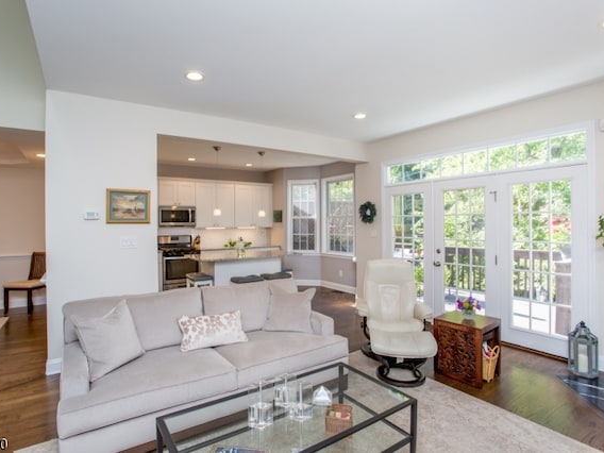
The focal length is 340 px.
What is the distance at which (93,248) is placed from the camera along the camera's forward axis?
3.46 m

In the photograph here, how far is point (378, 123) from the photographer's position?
4.68m

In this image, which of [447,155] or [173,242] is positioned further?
[173,242]

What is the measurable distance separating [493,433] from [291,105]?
11.5 ft

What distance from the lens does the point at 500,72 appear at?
10.3 ft

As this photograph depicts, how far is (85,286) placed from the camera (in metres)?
3.41

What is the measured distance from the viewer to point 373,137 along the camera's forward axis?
546 cm

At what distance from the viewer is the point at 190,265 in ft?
23.0

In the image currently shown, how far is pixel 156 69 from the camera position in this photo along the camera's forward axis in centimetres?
289

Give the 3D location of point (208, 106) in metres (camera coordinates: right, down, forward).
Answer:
(-1.08, -1.39, 3.85)

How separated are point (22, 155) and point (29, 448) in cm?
485

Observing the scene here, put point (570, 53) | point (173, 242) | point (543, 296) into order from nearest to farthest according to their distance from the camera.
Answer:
point (570, 53)
point (543, 296)
point (173, 242)

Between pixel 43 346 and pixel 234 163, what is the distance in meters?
4.85

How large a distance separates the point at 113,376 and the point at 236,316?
1044 mm

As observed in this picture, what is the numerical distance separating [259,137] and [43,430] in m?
3.74

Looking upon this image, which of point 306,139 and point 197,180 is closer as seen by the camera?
point 306,139

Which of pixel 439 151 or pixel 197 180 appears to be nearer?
pixel 439 151

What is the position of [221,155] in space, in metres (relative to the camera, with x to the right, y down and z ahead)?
(-1.61, -1.41, 6.63)

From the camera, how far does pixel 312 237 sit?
794cm

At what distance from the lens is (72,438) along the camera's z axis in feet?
5.87

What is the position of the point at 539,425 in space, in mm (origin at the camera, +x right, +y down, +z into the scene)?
(1697, 1427, 2465)

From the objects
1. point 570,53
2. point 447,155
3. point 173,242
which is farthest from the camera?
point 173,242

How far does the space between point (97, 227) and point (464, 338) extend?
383 centimetres
